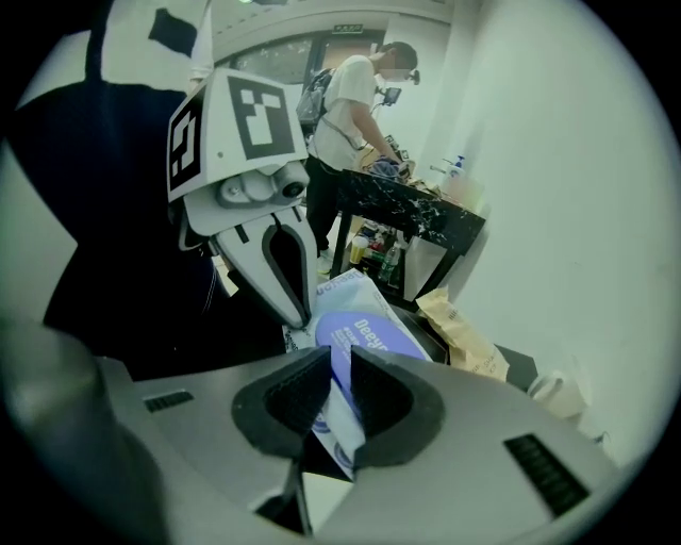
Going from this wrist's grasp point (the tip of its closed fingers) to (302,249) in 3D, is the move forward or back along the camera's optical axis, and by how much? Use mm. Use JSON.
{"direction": "forward", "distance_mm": 41}

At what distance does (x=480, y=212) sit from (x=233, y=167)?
69.4 cm

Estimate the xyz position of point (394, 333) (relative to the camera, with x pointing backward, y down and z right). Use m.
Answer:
(-0.134, 0.056, 0.048)

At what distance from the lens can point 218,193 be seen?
0.264 feet

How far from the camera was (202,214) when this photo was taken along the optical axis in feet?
0.249

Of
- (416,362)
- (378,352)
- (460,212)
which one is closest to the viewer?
(416,362)

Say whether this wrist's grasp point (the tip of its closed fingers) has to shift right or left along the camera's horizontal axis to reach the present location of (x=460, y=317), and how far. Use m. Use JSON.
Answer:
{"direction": "right", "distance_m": 0.147}

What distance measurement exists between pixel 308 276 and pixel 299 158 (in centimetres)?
10.2

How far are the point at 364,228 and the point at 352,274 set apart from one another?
3.689ft

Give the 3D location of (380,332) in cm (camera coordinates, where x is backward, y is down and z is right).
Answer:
(-13.5, 5.5, 3.6)

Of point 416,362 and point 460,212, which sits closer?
point 416,362

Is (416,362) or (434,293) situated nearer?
(416,362)

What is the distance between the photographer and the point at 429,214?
466 mm

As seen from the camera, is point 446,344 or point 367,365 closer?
point 367,365

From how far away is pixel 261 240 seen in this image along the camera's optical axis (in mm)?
113

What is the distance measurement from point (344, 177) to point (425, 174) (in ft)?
3.699

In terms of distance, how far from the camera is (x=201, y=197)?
0.244 ft

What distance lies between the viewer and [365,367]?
0.285ft

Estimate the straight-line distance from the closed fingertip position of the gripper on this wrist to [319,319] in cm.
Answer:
3.9

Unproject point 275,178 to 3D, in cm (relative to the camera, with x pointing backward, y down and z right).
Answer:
(-10.5, -6.9, -4.9)

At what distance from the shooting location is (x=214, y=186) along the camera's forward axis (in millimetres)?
80

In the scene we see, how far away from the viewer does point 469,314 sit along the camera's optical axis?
39.0 cm

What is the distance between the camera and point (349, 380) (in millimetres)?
107

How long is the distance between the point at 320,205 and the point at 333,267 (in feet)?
1.325

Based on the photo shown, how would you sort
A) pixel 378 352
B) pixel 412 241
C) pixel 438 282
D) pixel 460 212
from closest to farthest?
pixel 378 352 → pixel 460 212 → pixel 438 282 → pixel 412 241

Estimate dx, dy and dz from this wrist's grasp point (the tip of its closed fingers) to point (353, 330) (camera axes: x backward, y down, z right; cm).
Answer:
(-3.0, 0.0, 1.9)

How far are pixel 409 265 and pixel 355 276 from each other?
3.312 feet
